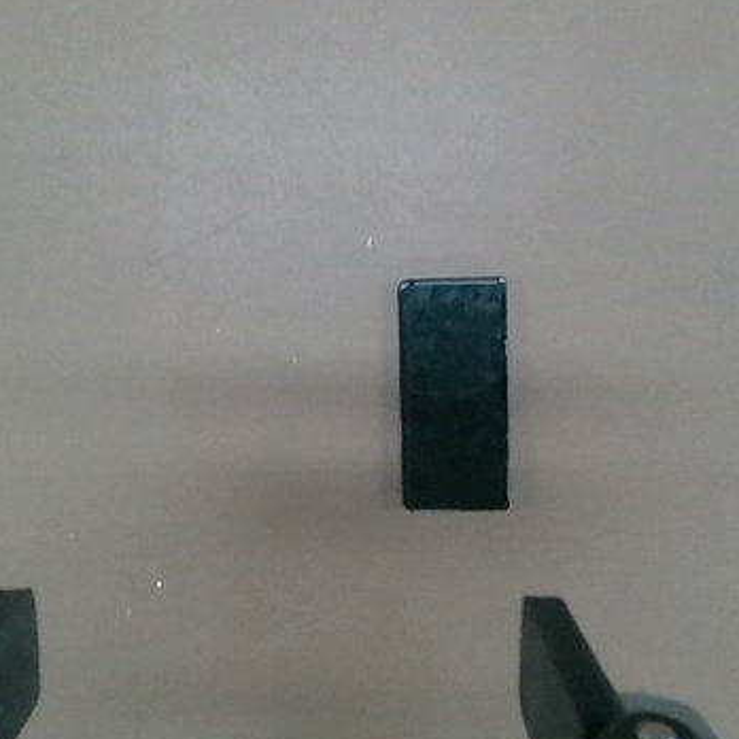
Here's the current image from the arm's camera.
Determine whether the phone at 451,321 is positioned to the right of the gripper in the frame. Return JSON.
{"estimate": true}
